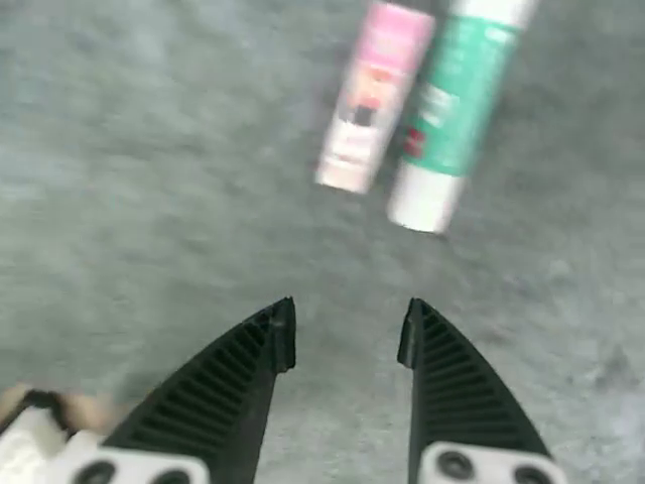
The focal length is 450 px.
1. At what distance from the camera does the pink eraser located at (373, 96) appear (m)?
Its depth is about 0.150 m.
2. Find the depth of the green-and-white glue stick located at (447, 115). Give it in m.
About 0.151 m from the camera.
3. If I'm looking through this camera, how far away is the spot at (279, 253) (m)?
Around 0.188 m.
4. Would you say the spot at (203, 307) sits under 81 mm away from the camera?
no
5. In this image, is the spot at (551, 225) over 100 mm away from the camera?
yes
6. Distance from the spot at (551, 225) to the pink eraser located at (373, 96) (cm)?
~9.3 cm
